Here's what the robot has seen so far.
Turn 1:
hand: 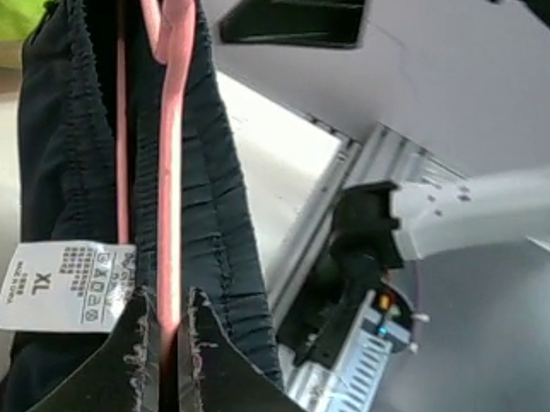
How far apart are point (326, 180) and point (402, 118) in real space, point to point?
0.162m
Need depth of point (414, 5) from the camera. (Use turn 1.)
0.872m
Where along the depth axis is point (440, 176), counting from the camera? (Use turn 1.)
0.970m
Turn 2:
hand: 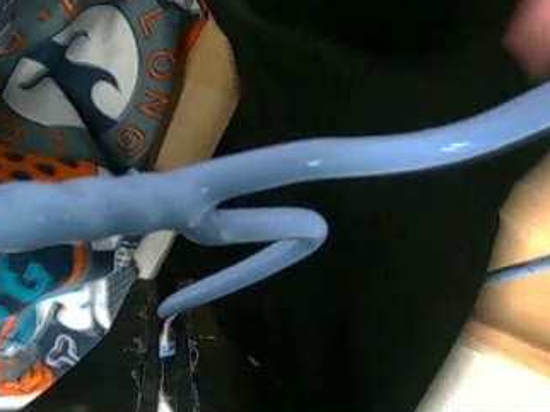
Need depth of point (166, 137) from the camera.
0.503m
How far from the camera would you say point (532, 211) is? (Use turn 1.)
0.644m
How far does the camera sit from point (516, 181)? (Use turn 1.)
0.658m
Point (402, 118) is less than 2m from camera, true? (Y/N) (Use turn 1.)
Y
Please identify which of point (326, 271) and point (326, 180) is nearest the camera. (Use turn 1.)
Point (326, 271)
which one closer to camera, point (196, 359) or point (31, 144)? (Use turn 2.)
Point (196, 359)
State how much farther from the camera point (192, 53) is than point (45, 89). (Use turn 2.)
0.117m
